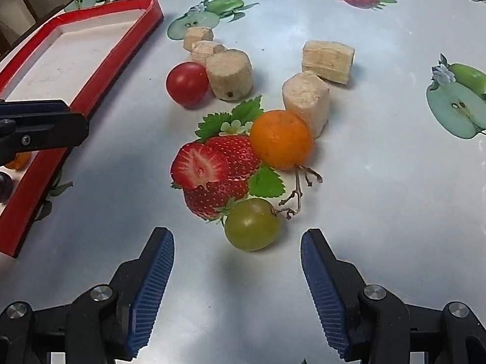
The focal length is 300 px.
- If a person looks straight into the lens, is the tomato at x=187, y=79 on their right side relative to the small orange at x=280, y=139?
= yes
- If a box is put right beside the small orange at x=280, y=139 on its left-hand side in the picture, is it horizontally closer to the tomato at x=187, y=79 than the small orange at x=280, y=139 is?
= yes
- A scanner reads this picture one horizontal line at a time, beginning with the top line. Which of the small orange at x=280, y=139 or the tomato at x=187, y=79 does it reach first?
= the tomato
